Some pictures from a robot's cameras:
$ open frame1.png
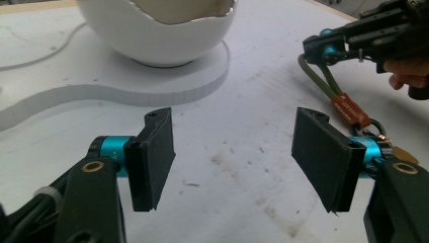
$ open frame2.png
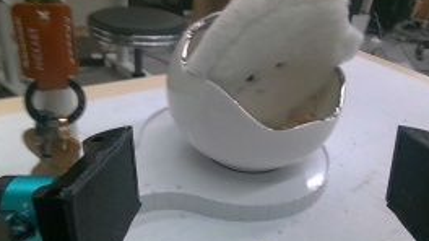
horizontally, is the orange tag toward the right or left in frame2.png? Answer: left
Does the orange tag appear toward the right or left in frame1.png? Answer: right
